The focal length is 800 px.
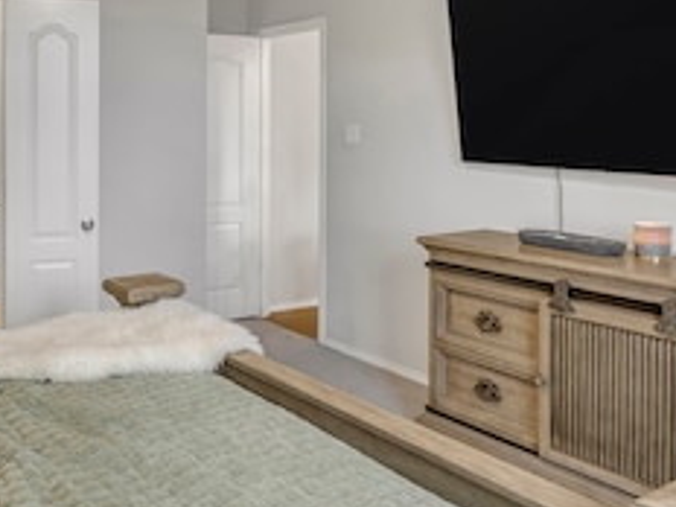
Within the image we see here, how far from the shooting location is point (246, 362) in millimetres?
2185

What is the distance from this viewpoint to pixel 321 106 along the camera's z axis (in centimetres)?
478

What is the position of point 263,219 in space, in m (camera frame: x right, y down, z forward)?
(-0.53, -0.26, 5.50)

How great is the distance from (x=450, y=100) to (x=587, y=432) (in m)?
1.72

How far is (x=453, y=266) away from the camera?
3.44 metres

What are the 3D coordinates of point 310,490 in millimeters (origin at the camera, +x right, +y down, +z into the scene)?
(-59, 406, 1474)

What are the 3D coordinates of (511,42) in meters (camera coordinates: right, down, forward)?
(0.75, -0.95, 3.53)

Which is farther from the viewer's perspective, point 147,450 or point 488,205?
point 488,205

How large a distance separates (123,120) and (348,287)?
163 centimetres

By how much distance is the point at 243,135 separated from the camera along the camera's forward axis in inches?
210

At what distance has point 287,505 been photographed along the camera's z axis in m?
1.41

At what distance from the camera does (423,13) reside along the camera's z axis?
4077 mm

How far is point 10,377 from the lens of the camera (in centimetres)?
194

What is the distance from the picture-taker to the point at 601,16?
3187 mm

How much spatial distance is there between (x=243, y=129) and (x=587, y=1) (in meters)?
2.67

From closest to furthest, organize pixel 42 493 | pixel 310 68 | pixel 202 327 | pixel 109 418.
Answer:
1. pixel 42 493
2. pixel 109 418
3. pixel 202 327
4. pixel 310 68

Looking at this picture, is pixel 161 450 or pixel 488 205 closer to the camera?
pixel 161 450

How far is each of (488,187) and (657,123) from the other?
0.93 m

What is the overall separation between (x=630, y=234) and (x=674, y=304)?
62 cm

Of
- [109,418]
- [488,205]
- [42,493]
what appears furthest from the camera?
[488,205]

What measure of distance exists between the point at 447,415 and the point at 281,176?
2504mm

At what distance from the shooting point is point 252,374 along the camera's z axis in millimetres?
2157

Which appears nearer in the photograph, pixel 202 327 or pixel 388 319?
pixel 202 327
